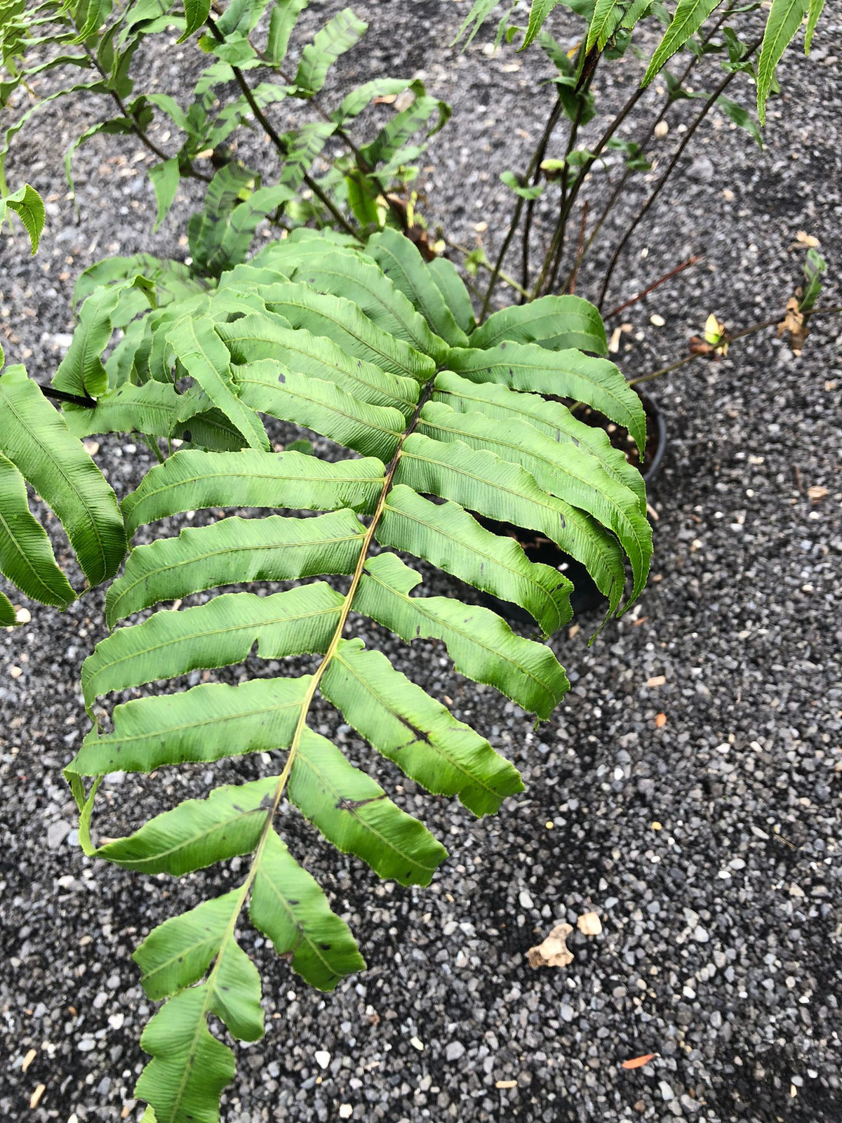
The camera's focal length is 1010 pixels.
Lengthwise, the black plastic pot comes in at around 0.180 meters.
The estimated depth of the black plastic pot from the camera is 0.720 meters.
